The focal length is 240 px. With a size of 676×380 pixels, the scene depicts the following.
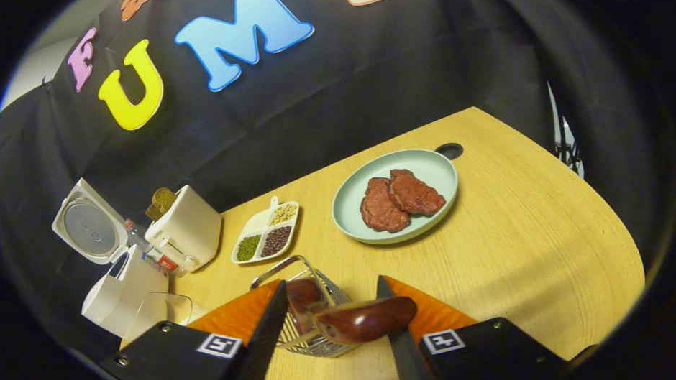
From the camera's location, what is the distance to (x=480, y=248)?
8.32 inches

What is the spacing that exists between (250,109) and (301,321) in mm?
575

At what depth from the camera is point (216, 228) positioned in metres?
0.550

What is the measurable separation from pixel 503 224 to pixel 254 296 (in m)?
0.260

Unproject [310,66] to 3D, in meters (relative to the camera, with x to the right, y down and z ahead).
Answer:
(-0.066, -0.342, 0.489)

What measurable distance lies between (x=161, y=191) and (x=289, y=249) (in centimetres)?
40.4

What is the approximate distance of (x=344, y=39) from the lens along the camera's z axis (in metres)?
0.445

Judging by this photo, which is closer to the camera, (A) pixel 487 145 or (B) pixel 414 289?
(B) pixel 414 289

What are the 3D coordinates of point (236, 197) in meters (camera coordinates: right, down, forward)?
(-0.333, 0.029, 0.715)

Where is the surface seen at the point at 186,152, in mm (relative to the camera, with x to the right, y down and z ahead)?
(-481, -132, 615)

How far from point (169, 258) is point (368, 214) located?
482mm

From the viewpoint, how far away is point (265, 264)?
375 millimetres

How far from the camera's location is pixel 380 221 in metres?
0.303

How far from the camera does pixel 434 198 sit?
0.278m

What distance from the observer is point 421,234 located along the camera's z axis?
0.890 ft

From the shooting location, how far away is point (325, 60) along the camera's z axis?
1.576ft

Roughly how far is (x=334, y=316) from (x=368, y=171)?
339 millimetres

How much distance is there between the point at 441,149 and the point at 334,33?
40.0cm

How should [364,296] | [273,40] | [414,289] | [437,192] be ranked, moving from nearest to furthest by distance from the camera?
[414,289], [364,296], [437,192], [273,40]

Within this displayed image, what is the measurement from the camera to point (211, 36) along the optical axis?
1.373ft

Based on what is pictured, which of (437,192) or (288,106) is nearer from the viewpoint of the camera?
(437,192)

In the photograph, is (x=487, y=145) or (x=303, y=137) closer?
(x=487, y=145)

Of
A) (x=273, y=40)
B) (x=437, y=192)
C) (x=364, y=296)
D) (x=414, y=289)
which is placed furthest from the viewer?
(x=273, y=40)
